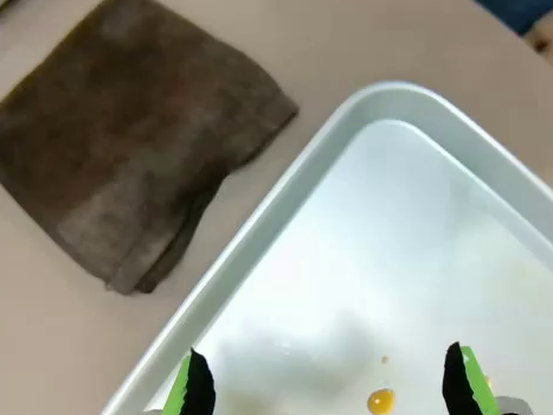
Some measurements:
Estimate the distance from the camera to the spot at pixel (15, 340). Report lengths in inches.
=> The z-distance from the camera to the spot at pixel (15, 340) is 9.2 inches.
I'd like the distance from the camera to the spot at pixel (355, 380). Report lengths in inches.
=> The spot at pixel (355, 380) has a depth from the camera of 9.4 inches.
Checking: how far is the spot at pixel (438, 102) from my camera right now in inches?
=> The camera sees the spot at pixel (438, 102) at a depth of 10.1 inches.
